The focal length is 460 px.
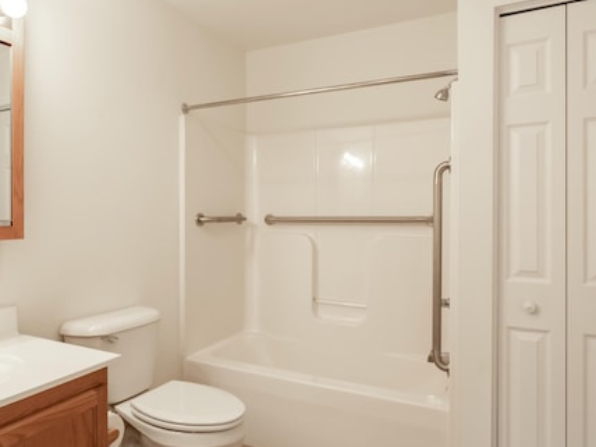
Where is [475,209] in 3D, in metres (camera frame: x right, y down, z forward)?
(0.69, -0.05, 1.87)

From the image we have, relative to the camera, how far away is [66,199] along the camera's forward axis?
6.17 feet

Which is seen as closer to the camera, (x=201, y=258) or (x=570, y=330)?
(x=570, y=330)

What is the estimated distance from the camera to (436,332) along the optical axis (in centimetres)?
208

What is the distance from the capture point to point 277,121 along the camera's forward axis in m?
3.22

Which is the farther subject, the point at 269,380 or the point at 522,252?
the point at 269,380

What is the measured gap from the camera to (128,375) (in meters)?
1.94

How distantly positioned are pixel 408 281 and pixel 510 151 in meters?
1.17

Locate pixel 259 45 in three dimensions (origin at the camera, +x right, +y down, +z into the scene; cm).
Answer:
(-27, -123, 318)

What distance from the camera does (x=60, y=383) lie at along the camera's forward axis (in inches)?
48.8

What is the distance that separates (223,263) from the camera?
299 cm

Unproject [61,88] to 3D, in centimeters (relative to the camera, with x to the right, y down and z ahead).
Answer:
(-100, -57, 186)

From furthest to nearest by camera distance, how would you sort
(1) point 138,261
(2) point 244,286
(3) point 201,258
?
(2) point 244,286 → (3) point 201,258 → (1) point 138,261

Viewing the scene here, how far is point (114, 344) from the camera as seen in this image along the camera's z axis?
1897 mm

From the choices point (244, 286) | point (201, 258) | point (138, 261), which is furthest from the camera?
point (244, 286)

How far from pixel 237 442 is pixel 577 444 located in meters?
1.26

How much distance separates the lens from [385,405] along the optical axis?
213 cm

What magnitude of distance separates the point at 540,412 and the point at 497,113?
3.80ft

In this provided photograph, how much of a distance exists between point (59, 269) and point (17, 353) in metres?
0.48

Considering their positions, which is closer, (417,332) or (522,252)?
(522,252)

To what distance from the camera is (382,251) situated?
2903 millimetres

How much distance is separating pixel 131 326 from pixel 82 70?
3.78ft

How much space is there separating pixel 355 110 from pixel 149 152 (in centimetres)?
135
